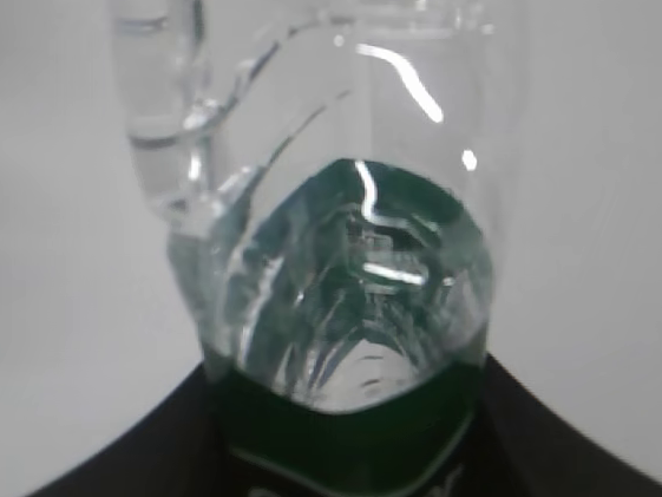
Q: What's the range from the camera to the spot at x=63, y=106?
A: 282 mm.
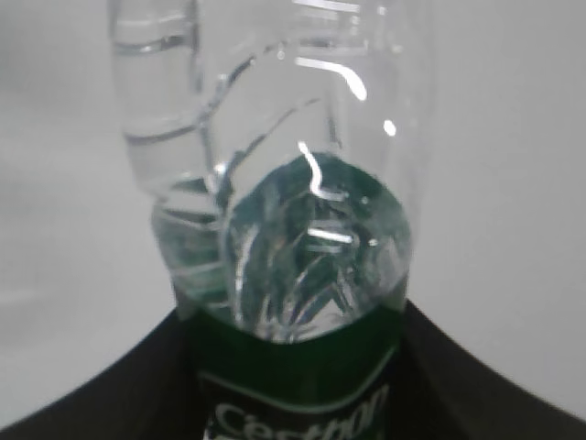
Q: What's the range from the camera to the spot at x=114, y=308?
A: 303 mm.
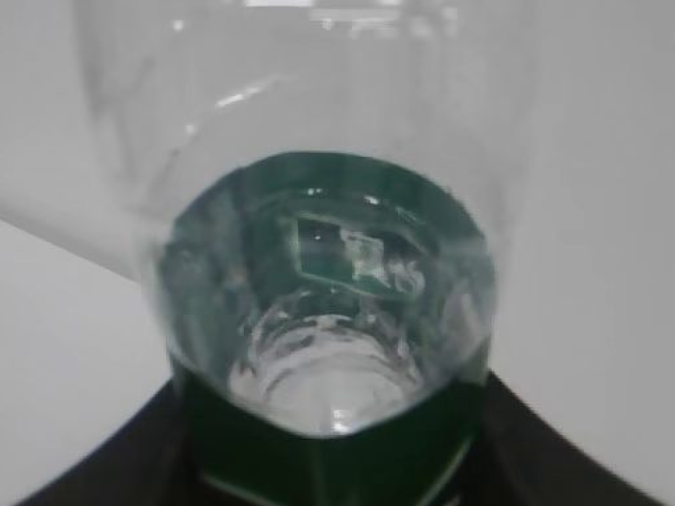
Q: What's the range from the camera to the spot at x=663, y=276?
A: 451 mm.
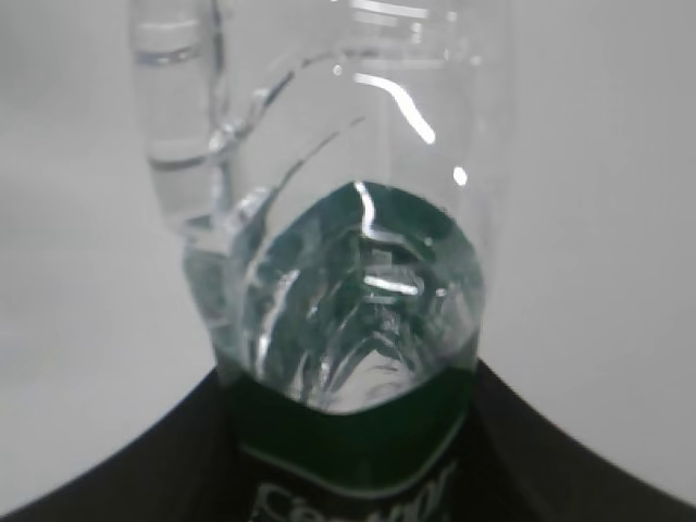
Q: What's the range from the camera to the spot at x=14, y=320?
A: 245 mm.
